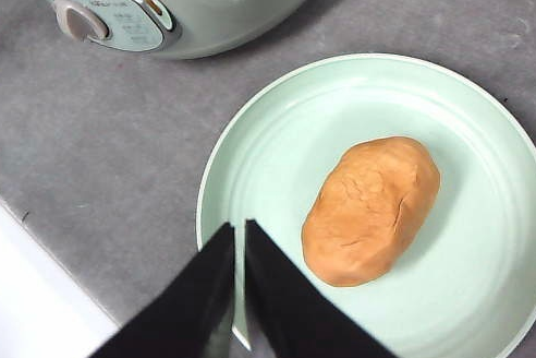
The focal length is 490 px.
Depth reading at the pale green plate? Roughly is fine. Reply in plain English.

The depth is 270mm.

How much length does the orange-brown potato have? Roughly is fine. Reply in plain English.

I make the orange-brown potato about 88mm.

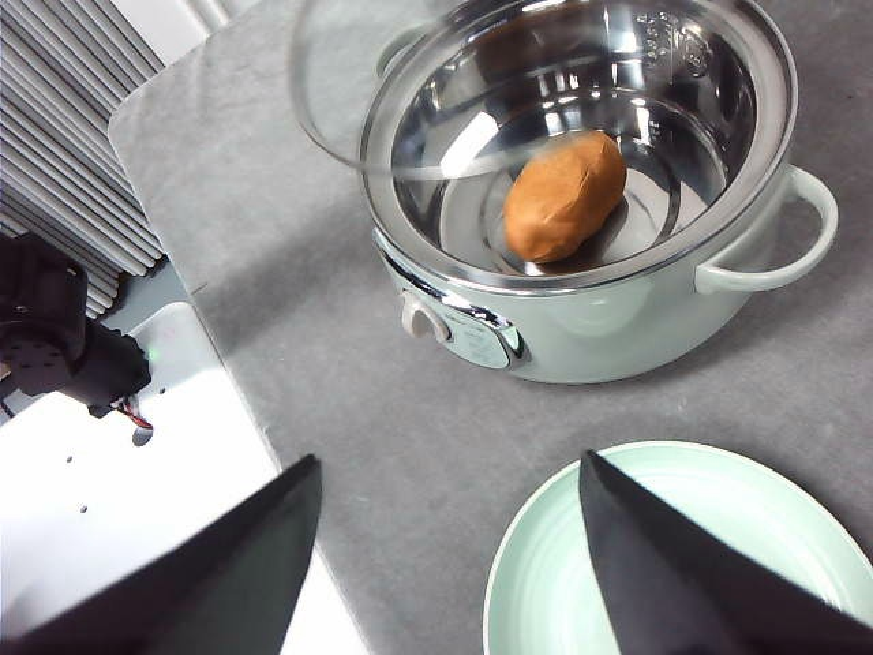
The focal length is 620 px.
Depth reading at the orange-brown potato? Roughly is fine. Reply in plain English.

The depth is 361mm.

